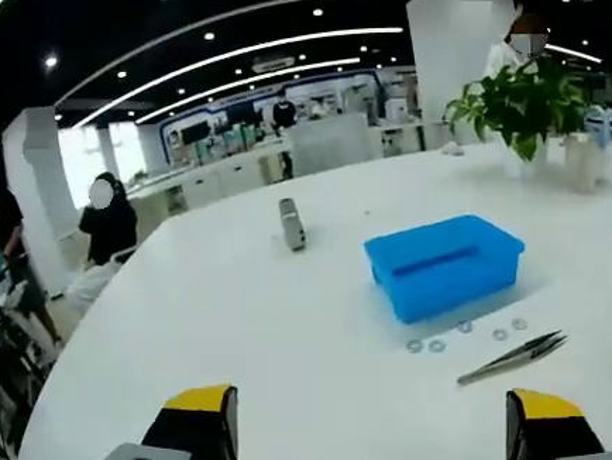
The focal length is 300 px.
In this image, which is closer: the white table located at (274, 359) or the blue container located at (444, 264)?

white table

How far off is the spot at pixel (600, 398) from whoever took this picture in cm? Number only.

12.0

What's the distance to the spot at pixel (490, 377) from the camera position in cm? Number only.

19.7

Distance from the white table located at (274, 359) to the blue container located at (444, 264) in cm? Number only.

25.4

Say the depth of the spot at pixel (387, 27). (Unit: cm) Number only.

381.2

